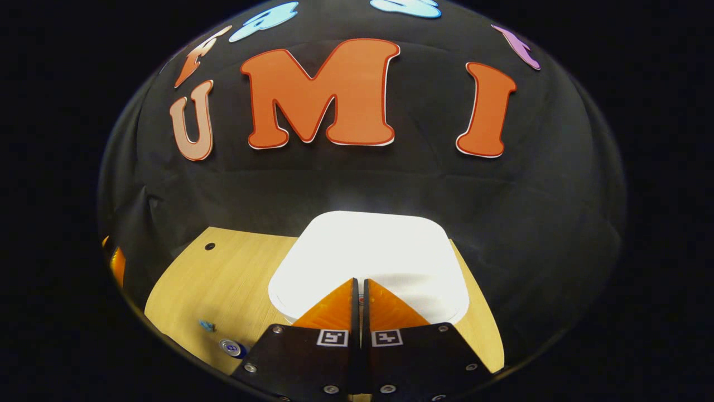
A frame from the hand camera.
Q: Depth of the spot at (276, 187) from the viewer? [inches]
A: It's 17.8 inches away.
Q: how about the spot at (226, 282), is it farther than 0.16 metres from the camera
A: Yes.
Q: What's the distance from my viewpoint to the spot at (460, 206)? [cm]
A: I'd say 45.0 centimetres.
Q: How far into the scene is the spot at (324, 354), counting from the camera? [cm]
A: Estimated at 5.2 centimetres.
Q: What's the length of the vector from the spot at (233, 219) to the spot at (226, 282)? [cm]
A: Somewhere around 27.5 centimetres.
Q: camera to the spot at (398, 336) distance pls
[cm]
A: Looks like 6.3 centimetres.
